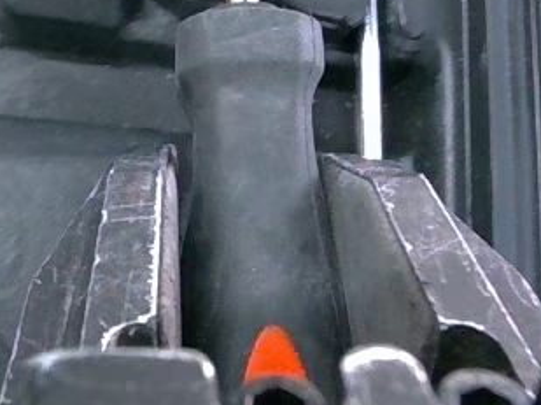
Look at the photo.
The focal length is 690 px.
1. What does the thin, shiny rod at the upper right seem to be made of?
It seems to be made of metal.
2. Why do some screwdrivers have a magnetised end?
It helps hold a steel screw in place while it is being lined up and driven.
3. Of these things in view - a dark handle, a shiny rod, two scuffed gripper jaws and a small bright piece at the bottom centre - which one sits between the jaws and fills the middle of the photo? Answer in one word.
Handle
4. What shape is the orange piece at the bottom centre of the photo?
A rounded, tapering point
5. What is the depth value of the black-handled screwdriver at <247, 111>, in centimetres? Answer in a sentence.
Its depth is about 9.2 cm.
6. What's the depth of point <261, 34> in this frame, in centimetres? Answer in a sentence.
That's 9.2 cm.
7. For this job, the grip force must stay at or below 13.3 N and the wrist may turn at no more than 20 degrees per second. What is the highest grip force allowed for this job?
The highest grip force allowed is 13.3 N.
